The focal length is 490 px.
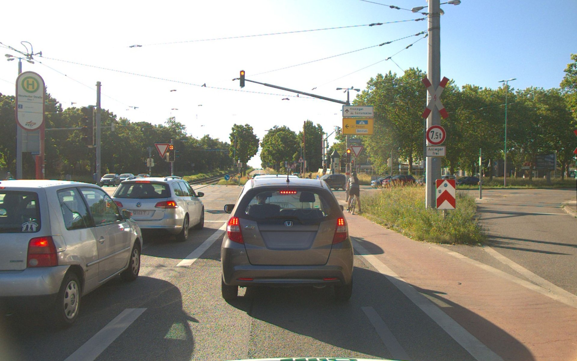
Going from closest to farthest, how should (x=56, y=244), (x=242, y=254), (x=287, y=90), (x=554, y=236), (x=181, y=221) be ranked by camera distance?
(x=56, y=244) < (x=242, y=254) < (x=181, y=221) < (x=554, y=236) < (x=287, y=90)

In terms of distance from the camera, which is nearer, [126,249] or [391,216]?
[126,249]

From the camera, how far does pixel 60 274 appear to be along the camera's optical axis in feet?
15.5

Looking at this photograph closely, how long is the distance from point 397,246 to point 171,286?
5945 mm

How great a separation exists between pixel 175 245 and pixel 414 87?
72764 mm

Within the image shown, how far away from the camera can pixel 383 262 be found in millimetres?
8996

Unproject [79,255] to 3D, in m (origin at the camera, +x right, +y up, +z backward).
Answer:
(-2.17, -0.76, -4.93)

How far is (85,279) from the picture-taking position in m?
5.19

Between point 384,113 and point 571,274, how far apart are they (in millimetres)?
69606

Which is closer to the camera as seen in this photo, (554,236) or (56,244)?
(56,244)

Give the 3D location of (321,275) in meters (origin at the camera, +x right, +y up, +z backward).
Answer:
(0.33, -1.09, -5.68)

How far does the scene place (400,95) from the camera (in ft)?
250

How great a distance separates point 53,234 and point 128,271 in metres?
2.48

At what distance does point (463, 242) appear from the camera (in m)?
11.9

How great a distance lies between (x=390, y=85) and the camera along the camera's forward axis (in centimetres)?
7817

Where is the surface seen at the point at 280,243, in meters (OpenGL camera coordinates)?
(-0.15, -0.74, -5.76)

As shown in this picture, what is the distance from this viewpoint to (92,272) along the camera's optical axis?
547cm

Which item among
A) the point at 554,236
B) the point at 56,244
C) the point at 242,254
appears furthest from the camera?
the point at 554,236

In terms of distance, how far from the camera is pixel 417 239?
41.1 ft

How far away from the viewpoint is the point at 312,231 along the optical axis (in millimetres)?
5768

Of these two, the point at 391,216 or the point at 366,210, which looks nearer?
the point at 391,216

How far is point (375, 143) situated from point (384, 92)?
8016 millimetres

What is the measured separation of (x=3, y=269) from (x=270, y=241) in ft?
8.93
